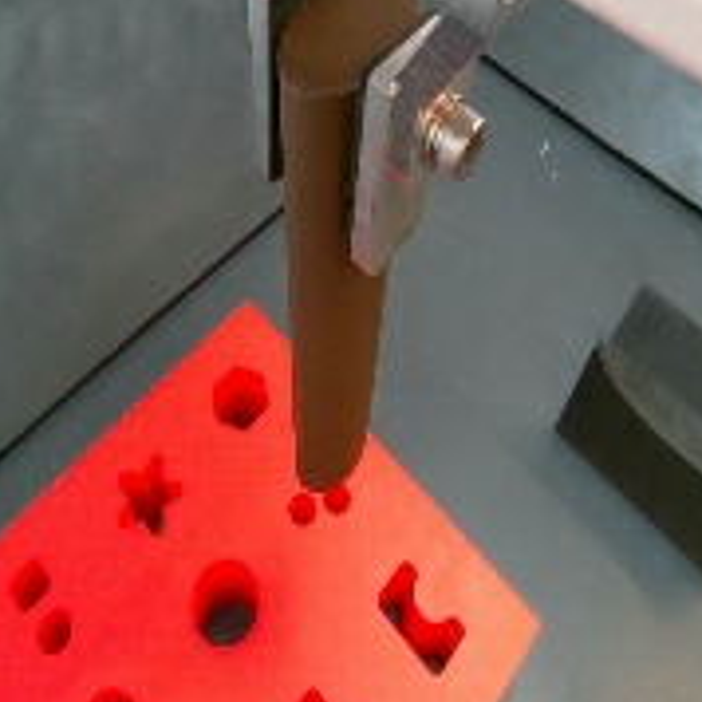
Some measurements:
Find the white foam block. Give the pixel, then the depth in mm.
I'd need a view that shows the white foam block, and this one doesn't.
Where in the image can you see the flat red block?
218,613
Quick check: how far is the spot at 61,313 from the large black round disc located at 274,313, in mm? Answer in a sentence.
I'd need a view that shows the large black round disc, and this one doesn't.
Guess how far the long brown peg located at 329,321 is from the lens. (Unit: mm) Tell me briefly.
164mm.
